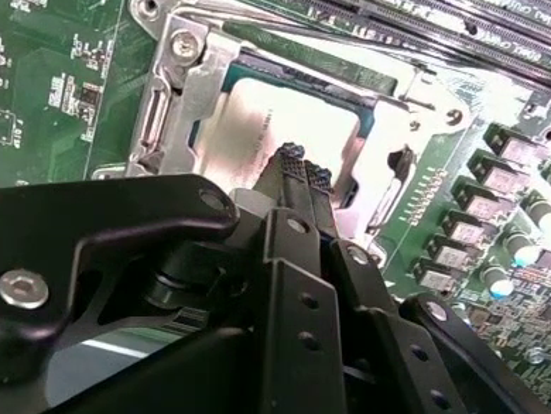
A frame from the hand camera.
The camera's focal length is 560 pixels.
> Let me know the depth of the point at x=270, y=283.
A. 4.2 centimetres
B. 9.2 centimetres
B.
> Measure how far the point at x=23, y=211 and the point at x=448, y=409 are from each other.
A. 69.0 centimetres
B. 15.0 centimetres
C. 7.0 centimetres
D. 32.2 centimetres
C.
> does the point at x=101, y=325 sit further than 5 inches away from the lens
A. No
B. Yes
A.
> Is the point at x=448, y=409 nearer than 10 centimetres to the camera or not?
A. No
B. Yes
B.
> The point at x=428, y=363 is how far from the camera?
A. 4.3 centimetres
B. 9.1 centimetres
B.
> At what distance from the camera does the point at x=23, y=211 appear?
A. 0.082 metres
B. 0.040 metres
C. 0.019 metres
A.
